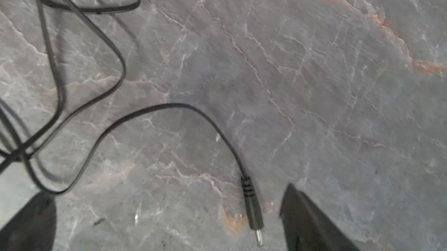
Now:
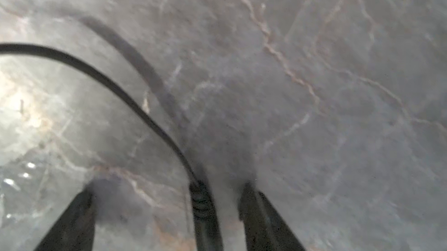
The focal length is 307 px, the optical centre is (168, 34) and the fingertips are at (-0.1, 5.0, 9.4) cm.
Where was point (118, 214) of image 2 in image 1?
[203, 206]
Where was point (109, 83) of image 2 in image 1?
[209, 120]
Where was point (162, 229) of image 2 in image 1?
[227, 213]
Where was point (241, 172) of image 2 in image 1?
[264, 169]
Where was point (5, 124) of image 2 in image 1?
[149, 152]
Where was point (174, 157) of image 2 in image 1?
[233, 162]
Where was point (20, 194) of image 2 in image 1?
[151, 198]
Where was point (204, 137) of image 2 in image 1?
[245, 149]
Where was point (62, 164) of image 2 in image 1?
[176, 174]
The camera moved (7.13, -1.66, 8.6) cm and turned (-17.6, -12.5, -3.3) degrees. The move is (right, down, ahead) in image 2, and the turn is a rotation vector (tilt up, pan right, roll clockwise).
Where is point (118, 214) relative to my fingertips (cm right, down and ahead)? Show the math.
In image 1: (203, 206)
Lens distortion: small
Without the rotation = (203, 206) rotated by (17.6, 12.5, 3.3) degrees = (259, 105)
Disparity in x = 259 - 118 = 141 px
Pixels from centre = 259 - 168 = 91 px
Depth = (focal length × move right - pixels from centre × move ahead) / disparity = (307 × 7.13 - 91 × 8.6) / 141 = (2188.91 - 782.6) / 141 = 1406.31 / 141 = 10.0 cm
Right of the camera ≈ -1.6 cm
Down from the camera ≈ 5.5 cm
Offset = (right, down, depth) - fingertips = (-1.6, 5.5, 10.0) - (-0.1, 5.0, 9.4) = (-1.5, 0.5, 0.6) cm
Between the fingers? yes
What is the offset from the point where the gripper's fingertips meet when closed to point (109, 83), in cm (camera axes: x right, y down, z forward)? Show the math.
In image 1: (209, 120)
Lens distortion: small
Without the rotation = (209, 120) rotated by (17.6, 12.5, 3.3) degrees = (275, 29)
Disparity in x = 275 - 109 = 166 px
Pixels from centre = 275 - 168 = 107 px
Depth = (focal length × move right - pixels from centre × move ahead) / disparity = (307 × 7.13 - 107 × 8.6) / 166 = (2188.91 - 920.2) / 166 = 1268.71 / 166 = 7.6 cm
Right of the camera = (x - centre x) × depth / focal length = (109 - 168) × 7.6 / 307 = -1.5 cm
Down from the camera = (y - centre y) × depth / focal length = (83 - 34) × 7.6 / 307 = 1.2 cm
Offset = (right, down, depth) - fingertips = (-1.5, 1.2, 7.6) - (-0.1, 5.0, 9.4) = (-1.4, -3.8, -1.8) cm
Between the fingers? no
